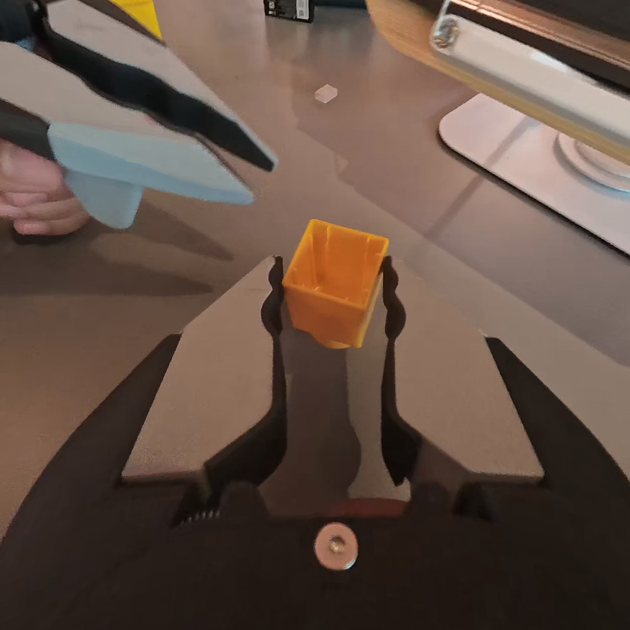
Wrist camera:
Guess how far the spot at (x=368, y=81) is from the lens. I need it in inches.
11.9 inches
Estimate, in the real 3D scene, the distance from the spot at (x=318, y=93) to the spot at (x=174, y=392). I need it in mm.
286 millimetres
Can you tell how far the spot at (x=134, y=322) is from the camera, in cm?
19.6 centimetres
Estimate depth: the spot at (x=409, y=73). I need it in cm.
30.9 centimetres
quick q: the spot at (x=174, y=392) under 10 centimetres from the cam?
yes
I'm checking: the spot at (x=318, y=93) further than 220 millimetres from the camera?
yes
